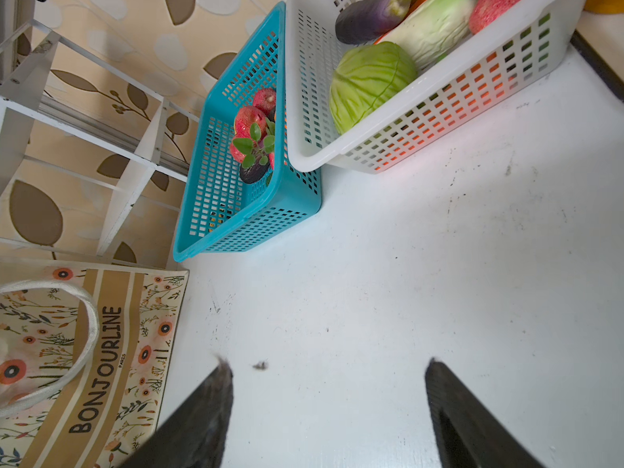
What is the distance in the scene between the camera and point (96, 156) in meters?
0.784

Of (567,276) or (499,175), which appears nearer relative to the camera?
(567,276)

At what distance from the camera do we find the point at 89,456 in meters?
0.479

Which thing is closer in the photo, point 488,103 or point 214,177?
point 488,103

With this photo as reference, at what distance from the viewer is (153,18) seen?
518 mm

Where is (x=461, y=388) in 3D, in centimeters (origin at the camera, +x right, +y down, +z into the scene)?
(4.3, 4.1, 7.4)

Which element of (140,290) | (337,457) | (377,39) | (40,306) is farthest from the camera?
(140,290)

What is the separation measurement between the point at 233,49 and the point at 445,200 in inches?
21.17

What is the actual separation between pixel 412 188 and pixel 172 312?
22.73 inches

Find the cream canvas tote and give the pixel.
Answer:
(63, 357)

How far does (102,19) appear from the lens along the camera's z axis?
1.724 ft

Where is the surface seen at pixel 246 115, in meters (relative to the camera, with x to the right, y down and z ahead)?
(-0.110, -0.191, 0.462)

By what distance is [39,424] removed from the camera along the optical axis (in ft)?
1.445

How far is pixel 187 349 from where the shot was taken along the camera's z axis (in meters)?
0.545

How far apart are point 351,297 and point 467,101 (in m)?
0.208

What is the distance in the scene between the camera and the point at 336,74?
26.9 cm

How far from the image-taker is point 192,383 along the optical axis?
496 millimetres

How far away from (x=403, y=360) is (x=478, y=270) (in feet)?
0.323
